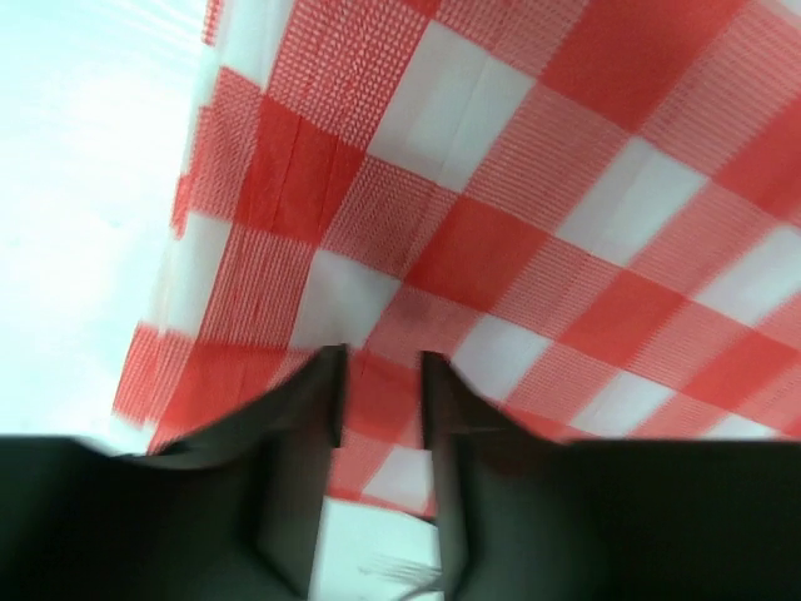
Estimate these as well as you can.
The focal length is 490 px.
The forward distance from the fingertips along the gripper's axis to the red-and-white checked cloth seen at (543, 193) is 1.9 cm.
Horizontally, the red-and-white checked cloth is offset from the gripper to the right.
